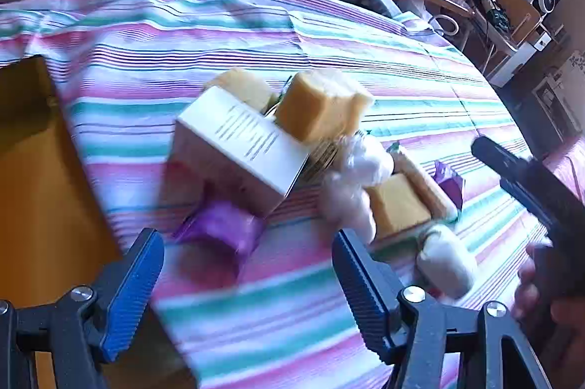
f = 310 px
Which is horizontally closer to the image's right edge, the yellow sponge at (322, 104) or the purple packet at (444, 176)?
1) the yellow sponge
2) the purple packet
2)
Which way should the wrist shift in the image, right or left, to go from hovering above the yellow sponge to hovering above the purple packet at (444, 176)?
1) right
2) left
1)
